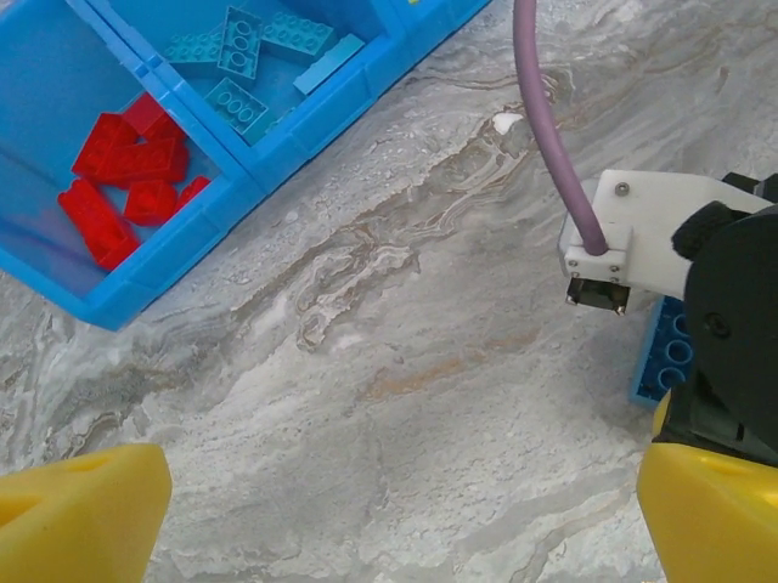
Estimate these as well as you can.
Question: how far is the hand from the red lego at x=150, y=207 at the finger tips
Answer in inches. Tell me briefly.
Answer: Roughly 14.6 inches.

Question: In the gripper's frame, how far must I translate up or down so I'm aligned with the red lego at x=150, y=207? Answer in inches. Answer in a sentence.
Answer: Shift 1.3 inches down.

